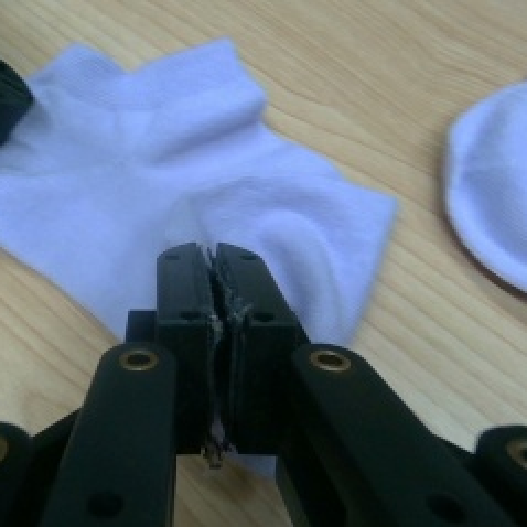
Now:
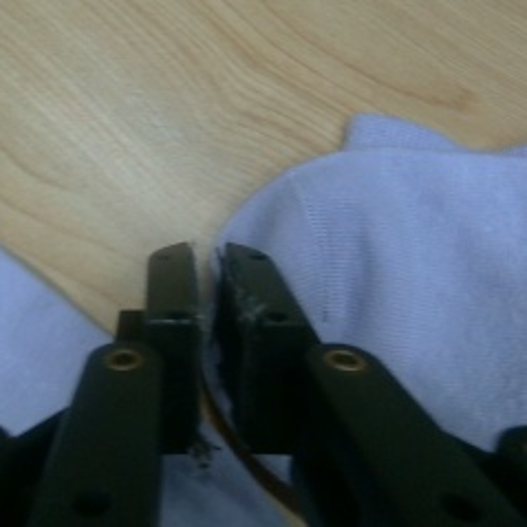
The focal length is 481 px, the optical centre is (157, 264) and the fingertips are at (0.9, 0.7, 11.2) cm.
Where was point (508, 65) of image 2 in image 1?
out of view
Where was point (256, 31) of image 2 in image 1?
[450, 16]
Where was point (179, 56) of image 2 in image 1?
[392, 28]
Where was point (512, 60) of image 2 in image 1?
out of view
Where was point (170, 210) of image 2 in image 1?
[403, 122]
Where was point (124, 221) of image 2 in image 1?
[369, 126]
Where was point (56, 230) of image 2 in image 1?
[318, 128]
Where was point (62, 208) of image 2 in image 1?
[321, 115]
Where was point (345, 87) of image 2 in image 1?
[526, 54]
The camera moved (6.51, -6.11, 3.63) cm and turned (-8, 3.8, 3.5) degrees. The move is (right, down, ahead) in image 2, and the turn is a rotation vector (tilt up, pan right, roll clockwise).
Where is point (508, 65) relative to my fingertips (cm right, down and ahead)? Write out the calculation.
Match in image 1: out of view, so can't triangulate
Depth: about 13.9 cm
Right of the camera = (x - centre x) * depth / focal length = (508 - 157) * 13.9 / 481 = 10.1 cm
Down from the camera = (y - centre y) * depth / focal length = (65 - 264) * 13.9 / 481 = -5.8 cm
From the fingertips = (right, down, depth) - fingertips = (10.1, -5.8, 13.9) - (0.9, 0.7, 11.2) = (9.2, -6.5, 2.7) cm
Is that point where the fingertips would close? no
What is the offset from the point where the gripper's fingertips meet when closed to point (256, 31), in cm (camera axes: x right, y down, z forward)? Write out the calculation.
Match in image 1: (450, 16)
Lens distortion: small
Without the rotation = (450, 16) rotated by (8, -3.8, -3.5) degrees = (413, -82)
Disparity in x = 413 - 256 = 157 px
Pixels from centre = 413 - 157 = 256 px
Depth = (focal length * move right - pixels from centre * move ahead) / disparity = (481 * 6.51 - 256 * 3.63) / 157 = (3131.31 - 929.28) / 157 = 2202.03 / 157 = 14.0 cm
Right of the camera = (x - centre x) * depth / focal length = (256 - 157) * 14.0 / 481 = 2.9 cm
Down from the camera = (y - centre y) * depth / focal length = (31 - 264) * 14.0 / 481 = -6.8 cm
From the fingertips = (right, down, depth) - fingertips = (2.9, -6.8, 14.0) - (0.9, 0.7, 11.2) = (2.0, -7.5, 2.8) cm
Is that point where the fingertips would close? no
